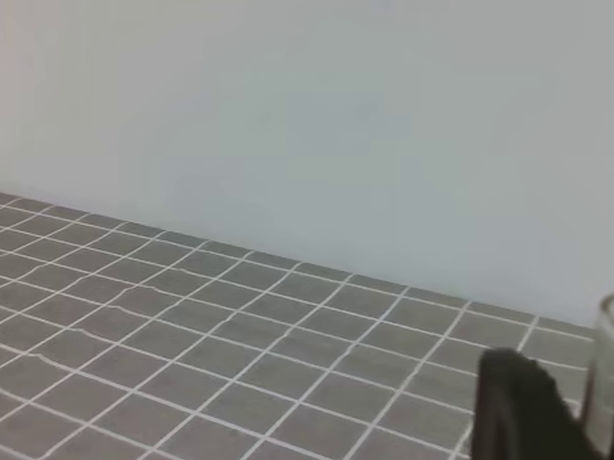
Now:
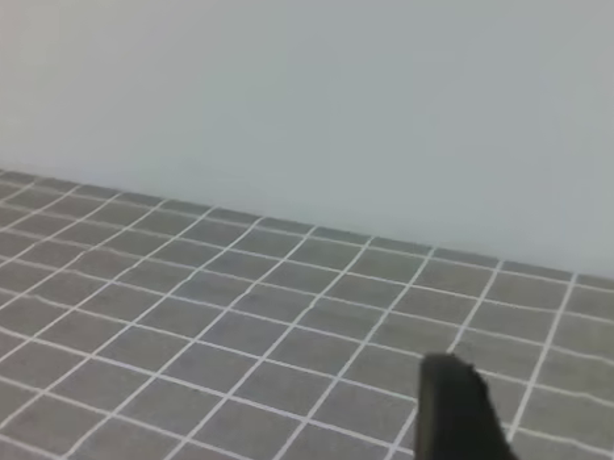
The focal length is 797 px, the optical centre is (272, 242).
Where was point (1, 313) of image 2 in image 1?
[48, 345]
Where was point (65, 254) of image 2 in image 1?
[109, 290]
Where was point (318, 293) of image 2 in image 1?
[354, 339]
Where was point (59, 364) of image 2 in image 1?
[101, 397]
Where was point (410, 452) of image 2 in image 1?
out of view
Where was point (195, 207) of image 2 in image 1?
[235, 248]
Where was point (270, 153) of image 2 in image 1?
[310, 199]
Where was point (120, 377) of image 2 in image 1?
[160, 413]
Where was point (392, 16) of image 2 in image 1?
[436, 74]
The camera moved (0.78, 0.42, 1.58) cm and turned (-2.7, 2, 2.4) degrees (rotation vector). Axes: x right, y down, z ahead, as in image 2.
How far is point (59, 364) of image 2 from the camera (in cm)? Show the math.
Match in image 1: (101, 397)
Lens distortion: small
Corrected for the turn = (101, 397) rotated by (2.7, -2, -2.4) degrees = (79, 367)
Parallax in x = 79 − 59 = 20 px
Pixels from centre = 79 − 272 = -193 px
Depth = (focal length × move right − pixels from centre × move ahead) / parallax = (797 × 0.78 − (-193) × 1.58) / 20 = (621.66 − (-304.94)) / 20 = 926.6 / 20 = 46.3 cm
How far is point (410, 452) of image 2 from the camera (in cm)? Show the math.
Match in image 1: out of view, so can't triangulate
Depth by eye ≈ 38.3 cm
